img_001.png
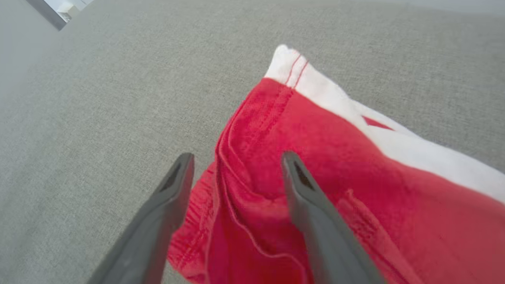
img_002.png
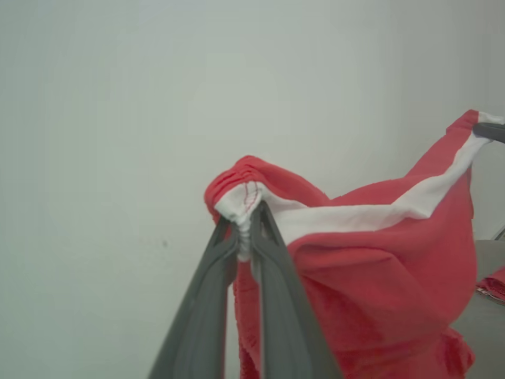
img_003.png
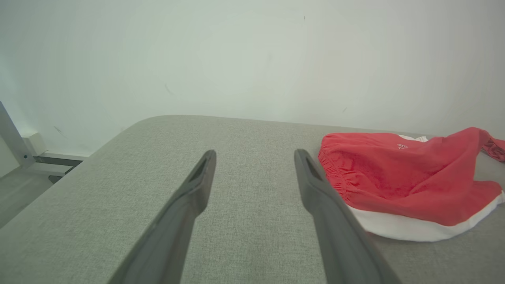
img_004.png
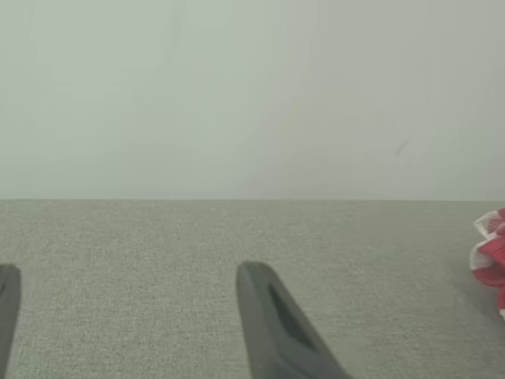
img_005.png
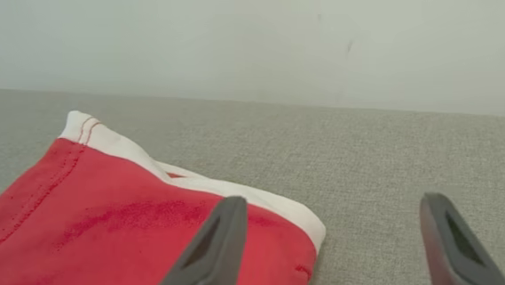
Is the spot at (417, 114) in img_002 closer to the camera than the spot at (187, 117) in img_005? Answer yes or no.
no
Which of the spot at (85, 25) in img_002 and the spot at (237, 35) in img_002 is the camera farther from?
the spot at (237, 35) in img_002
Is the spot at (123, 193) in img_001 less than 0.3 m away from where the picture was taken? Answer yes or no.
yes
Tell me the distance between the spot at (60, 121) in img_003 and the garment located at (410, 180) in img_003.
1.014 m
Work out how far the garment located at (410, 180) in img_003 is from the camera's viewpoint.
0.247 m
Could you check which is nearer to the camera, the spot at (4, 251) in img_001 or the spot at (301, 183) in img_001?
the spot at (301, 183) in img_001
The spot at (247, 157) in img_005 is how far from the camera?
0.335 m
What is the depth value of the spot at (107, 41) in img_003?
0.540 m
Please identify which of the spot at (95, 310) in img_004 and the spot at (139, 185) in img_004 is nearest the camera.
the spot at (95, 310) in img_004
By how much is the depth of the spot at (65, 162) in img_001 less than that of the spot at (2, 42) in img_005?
0.465 m
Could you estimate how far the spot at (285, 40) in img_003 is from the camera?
0.537 m
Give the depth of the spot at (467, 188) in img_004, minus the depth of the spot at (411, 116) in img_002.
0.122 m
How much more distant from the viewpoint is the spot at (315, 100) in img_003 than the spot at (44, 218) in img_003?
0.405 m
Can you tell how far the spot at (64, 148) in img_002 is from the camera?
0.276 m
